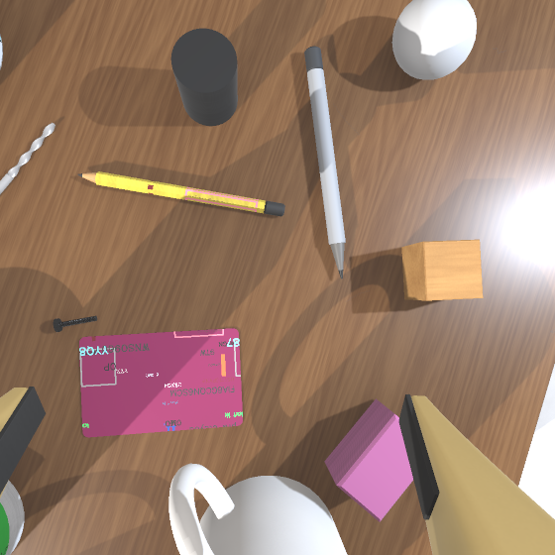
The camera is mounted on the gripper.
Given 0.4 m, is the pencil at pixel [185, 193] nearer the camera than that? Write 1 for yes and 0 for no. 1
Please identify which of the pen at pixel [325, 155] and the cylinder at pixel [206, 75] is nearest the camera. The cylinder
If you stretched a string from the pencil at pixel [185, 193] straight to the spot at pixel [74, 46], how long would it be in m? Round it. 0.10 m
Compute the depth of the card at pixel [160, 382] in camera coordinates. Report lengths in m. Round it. 0.24 m
